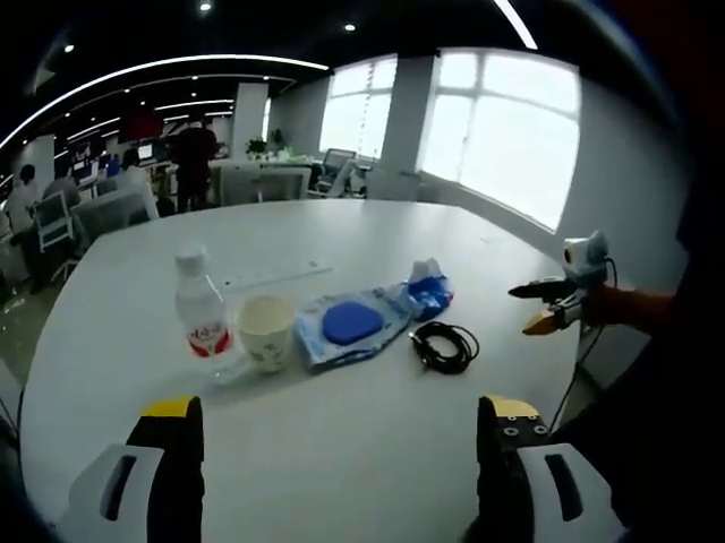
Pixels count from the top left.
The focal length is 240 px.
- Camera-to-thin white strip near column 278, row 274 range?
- 50.0 centimeters
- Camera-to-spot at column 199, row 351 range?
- 22.1 centimeters
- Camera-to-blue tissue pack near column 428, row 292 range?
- 46.1 centimeters
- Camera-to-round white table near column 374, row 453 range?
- 22.6 centimeters
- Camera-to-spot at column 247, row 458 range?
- 19.8 centimeters
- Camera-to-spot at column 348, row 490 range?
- 18.6 centimeters
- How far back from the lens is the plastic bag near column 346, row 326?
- 37.0 centimeters
